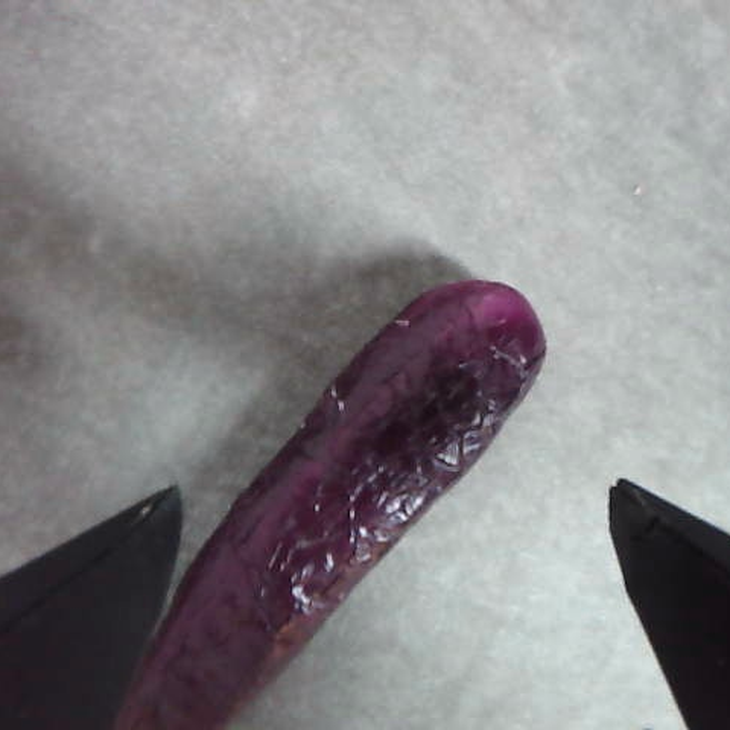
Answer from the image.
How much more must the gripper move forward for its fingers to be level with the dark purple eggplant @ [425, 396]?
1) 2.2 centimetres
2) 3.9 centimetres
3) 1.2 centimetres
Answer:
2
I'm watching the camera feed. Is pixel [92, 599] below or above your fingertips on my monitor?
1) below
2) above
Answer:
1
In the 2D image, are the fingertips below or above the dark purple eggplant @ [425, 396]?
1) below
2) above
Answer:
1
